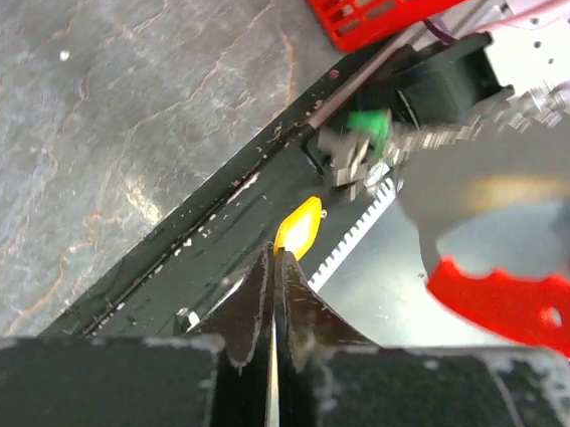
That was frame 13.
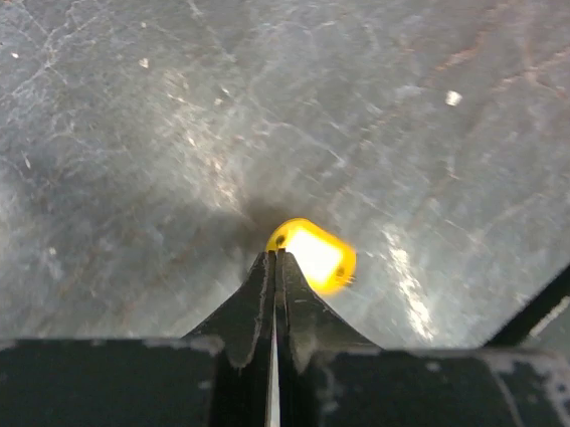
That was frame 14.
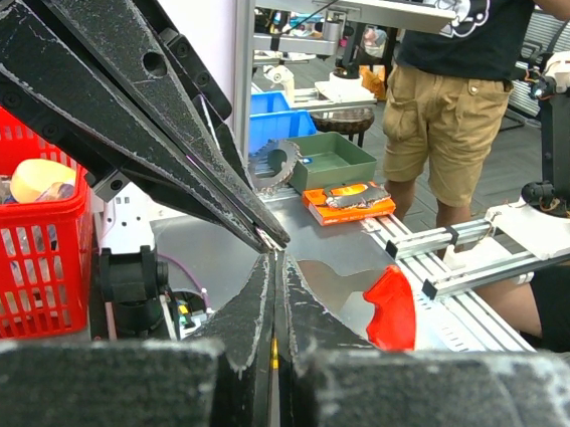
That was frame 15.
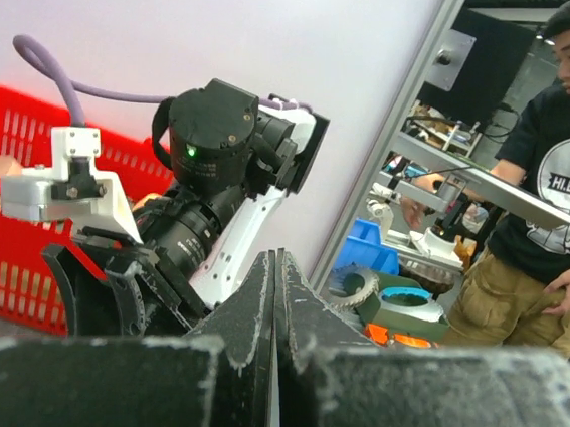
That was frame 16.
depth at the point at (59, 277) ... 29 cm
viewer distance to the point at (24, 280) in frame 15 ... 53 cm
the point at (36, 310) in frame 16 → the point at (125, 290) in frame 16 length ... 45 cm
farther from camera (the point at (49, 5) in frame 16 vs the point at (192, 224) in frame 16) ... the point at (49, 5) in frame 16
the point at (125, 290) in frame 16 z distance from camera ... 26 cm
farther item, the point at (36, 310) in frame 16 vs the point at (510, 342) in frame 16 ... the point at (510, 342) in frame 16
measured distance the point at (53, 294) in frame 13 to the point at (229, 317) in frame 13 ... 29 cm
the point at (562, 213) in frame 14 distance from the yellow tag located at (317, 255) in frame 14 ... 19 cm
